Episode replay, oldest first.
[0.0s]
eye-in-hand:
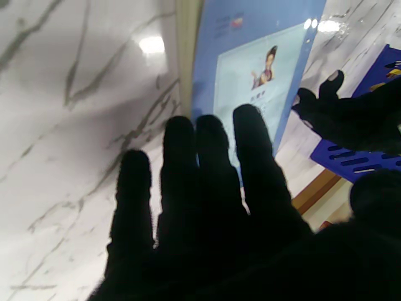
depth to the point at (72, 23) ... 86 millimetres
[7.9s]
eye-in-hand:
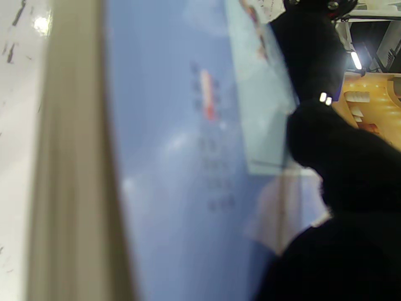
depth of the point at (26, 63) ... 178 millimetres
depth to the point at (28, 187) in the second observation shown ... 199 millimetres
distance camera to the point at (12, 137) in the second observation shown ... 180 millimetres
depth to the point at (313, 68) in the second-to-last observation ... 254 millimetres
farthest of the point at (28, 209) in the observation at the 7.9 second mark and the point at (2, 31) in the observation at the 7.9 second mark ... the point at (28, 209) in the observation at the 7.9 second mark
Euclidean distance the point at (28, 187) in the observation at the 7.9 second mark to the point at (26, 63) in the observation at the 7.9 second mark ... 104 millimetres
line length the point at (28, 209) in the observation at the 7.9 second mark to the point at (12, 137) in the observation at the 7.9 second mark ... 67 millimetres
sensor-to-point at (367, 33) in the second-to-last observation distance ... 317 millimetres
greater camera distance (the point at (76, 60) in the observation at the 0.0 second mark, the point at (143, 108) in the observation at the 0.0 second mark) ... the point at (143, 108) in the observation at the 0.0 second mark
